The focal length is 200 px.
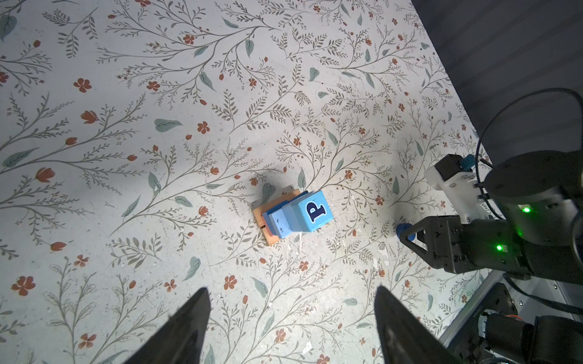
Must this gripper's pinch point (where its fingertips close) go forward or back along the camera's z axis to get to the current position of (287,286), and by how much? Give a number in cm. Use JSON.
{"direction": "forward", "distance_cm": 19.7}

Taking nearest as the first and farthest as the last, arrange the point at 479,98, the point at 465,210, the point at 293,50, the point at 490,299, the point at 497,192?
the point at 497,192 → the point at 465,210 → the point at 293,50 → the point at 490,299 → the point at 479,98

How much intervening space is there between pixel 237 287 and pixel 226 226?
0.248ft

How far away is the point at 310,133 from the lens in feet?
1.154

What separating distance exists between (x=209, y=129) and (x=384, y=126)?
328mm

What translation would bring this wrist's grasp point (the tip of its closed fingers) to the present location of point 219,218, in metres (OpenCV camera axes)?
(-0.096, -0.005, 0.183)

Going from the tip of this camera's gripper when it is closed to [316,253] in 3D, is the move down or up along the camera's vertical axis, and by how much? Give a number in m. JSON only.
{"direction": "down", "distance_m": 0.052}

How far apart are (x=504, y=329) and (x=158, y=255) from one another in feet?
1.864

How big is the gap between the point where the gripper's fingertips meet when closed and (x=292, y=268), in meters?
0.215

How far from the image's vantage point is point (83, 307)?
0.706 ft

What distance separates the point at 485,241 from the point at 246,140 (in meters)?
0.333

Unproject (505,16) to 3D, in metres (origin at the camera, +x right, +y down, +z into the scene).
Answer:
(0.463, -0.337, 0.444)

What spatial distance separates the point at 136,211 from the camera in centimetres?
24.7

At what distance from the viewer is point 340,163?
0.362 m

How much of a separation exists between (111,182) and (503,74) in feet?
2.566

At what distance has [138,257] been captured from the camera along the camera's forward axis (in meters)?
0.239

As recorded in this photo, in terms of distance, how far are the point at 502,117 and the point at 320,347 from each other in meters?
0.639

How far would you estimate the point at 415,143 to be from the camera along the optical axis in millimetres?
435

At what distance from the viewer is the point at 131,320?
227mm

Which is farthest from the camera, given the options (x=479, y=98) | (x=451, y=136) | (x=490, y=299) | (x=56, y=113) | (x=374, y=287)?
(x=479, y=98)

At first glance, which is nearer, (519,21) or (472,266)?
(472,266)

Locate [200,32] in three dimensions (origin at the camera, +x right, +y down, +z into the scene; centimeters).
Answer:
(-14.2, -21.7, 31.8)

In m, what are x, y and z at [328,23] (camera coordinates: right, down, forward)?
(0.074, -0.300, 0.415)

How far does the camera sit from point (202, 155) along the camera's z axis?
0.935 feet

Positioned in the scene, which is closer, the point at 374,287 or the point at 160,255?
the point at 160,255

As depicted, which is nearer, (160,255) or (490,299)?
(160,255)

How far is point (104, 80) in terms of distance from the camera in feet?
0.856
